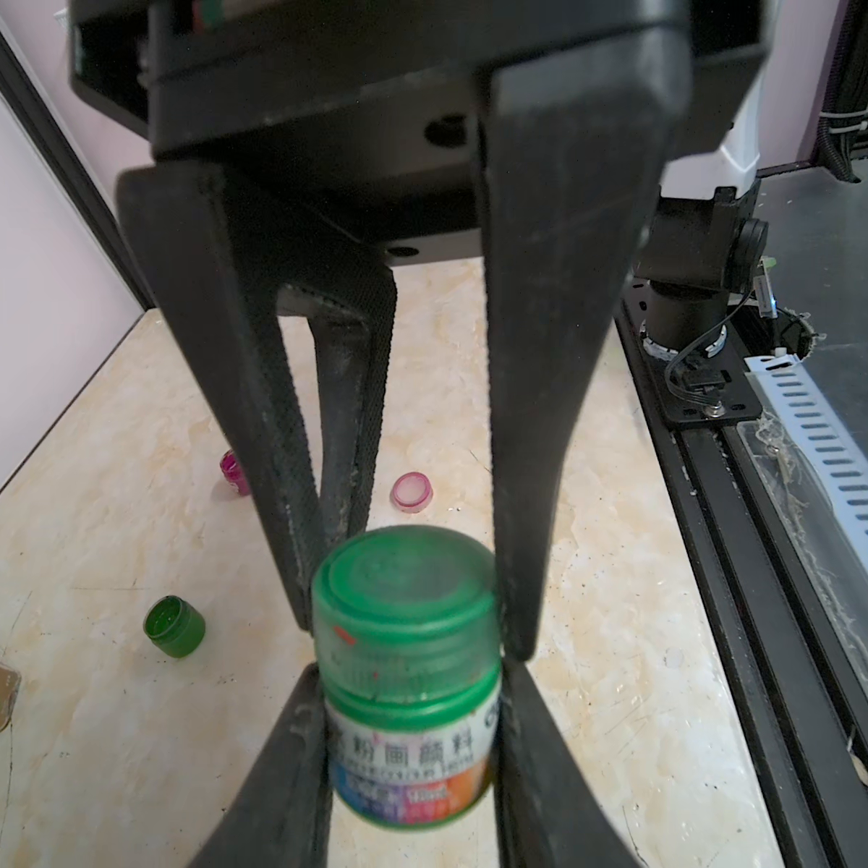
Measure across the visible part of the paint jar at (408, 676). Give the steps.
Real span ≈ 2.9 cm
Opposite edges: (322, 682), (500, 671)
Span in the image = √((500 - 322)² + (682 - 671)²) = 178 px
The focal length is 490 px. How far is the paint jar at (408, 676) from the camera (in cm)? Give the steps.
Distance = focal length × real span / span in the image = 490 × 2.9 / 178 = 8.0 cm
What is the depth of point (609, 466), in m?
0.39
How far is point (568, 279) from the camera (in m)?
0.06
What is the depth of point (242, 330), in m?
0.08
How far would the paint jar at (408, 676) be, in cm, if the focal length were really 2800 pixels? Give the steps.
Distance = focal length × real span / span in the image = 2800 × 2.9 / 178 = 45.6 cm
